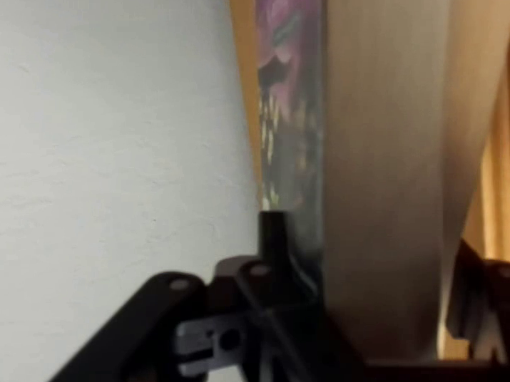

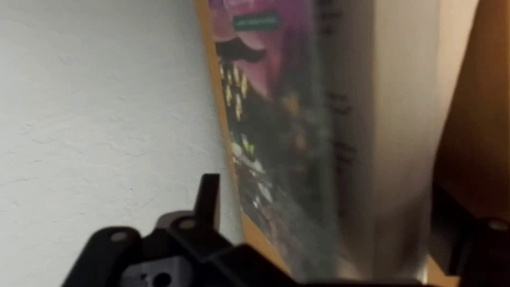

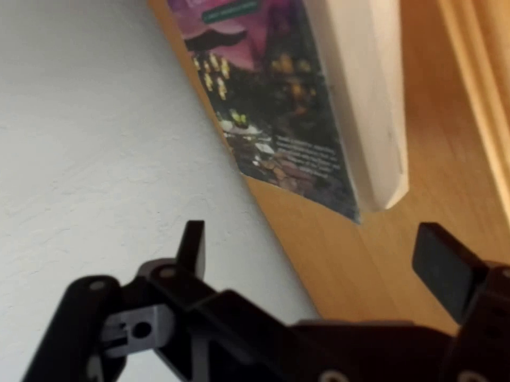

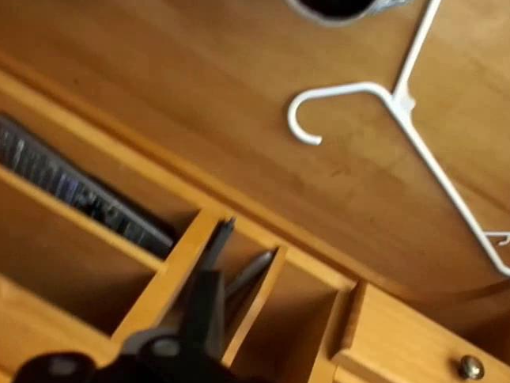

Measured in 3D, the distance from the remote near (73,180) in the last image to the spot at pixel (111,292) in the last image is 0.109 meters.
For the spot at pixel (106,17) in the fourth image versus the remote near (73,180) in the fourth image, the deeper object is the spot at pixel (106,17) in the fourth image.
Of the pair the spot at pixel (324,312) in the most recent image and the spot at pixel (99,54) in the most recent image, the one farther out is the spot at pixel (99,54) in the most recent image.
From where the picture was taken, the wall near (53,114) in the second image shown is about 0.308 meters away.
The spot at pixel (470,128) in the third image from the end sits 0.144 meters from the camera.
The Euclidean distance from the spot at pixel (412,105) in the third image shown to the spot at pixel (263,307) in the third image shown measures 0.333 meters.
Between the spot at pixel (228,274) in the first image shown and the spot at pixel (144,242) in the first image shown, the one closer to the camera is the spot at pixel (228,274) in the first image shown.
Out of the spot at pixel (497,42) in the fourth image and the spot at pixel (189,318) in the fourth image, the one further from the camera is the spot at pixel (497,42) in the fourth image.
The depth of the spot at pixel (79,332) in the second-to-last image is 0.087 meters.
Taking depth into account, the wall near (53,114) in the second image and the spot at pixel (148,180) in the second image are 0.100 meters apart.
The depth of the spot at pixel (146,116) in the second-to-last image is 0.376 meters.
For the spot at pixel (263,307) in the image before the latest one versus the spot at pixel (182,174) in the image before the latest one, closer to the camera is the spot at pixel (182,174) in the image before the latest one.
